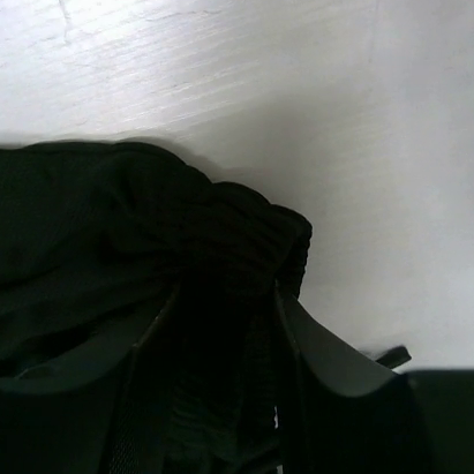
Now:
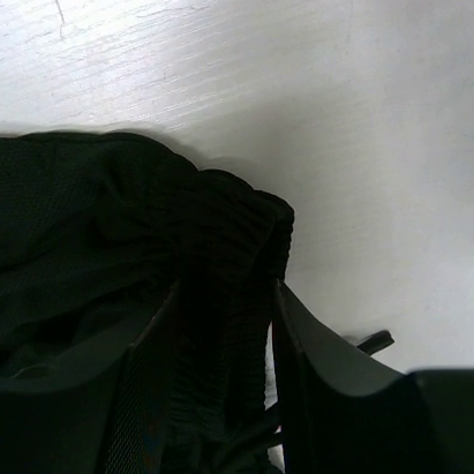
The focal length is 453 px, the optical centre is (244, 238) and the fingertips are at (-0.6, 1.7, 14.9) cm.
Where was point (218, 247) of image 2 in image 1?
[231, 263]
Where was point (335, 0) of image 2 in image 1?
[359, 4]
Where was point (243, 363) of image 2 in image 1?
[256, 379]
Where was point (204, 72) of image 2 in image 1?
[218, 79]
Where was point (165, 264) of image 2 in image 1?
[174, 279]
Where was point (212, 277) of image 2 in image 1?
[224, 294]
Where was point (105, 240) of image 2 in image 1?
[116, 254]
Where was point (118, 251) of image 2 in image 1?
[125, 266]
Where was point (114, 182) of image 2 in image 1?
[125, 196]
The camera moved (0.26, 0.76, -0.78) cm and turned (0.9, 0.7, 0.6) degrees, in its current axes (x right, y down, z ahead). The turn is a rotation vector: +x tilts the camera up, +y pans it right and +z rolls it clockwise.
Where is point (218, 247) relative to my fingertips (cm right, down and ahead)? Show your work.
Same point in image 1: (231, 263)
Lens distortion: small
Without the rotation = (231, 263) rotated by (-0.9, -0.7, -0.6) degrees = (226, 270)
Disparity in y = 270 - 247 = 23 px
Pixels from centre = 270 - 238 = 32 px
Depth = (focal length * move down - pixels from centre * move ahead) / disparity = (453 * 0.76 - 32 * (-0.78)) / 23 = (344.28 - (-24.96)) / 23 = 369.24 / 23 = 16.1 cm
Right of the camera = (x - centre x) * depth / focal length = (218 - 244) * 16.1 / 453 = -0.9 cm
Down from the camera = (y - centre y) * depth / focal length = (247 - 238) * 16.1 / 453 = 0.3 cm
Offset = (right, down, depth) - fingertips = (-0.9, 0.3, 16.1) - (-0.6, 1.7, 14.9) = (-0.3, -1.4, 1.2) cm
Would the fingertips close on that exact spot? no
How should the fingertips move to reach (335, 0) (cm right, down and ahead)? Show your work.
Same point in image 1: (359, 4)
Lens distortion: small
Without the rotation = (359, 4) rotated by (-0.9, -0.7, -0.6) degrees = (350, 12)
Disparity in x = 350 - 335 = 15 px
Pixels from centre = 350 - 244 = 106 px
Depth = (focal length * move right - pixels from centre * move ahead) / disparity = (453 * 0.26 - 106 * (-0.78)) / 15 = (117.78 - (-82.68)) / 15 = 200.46 / 15 = 13.4 cm
Right of the camera = (x - centre x) * depth / focal length = (335 - 244) * 13.4 / 453 = 2.7 cm
Down from the camera = (y - centre y) * depth / focal length = (0 - 238) * 13.4 / 453 = -7.0 cm
Offset = (right, down, depth) - fingertips = (2.7, -7.0, 13.4) - (-0.6, 1.7, 14.9) = (3.3, -8.7, -1.5) cm
Would the fingertips close on that exact spot? no
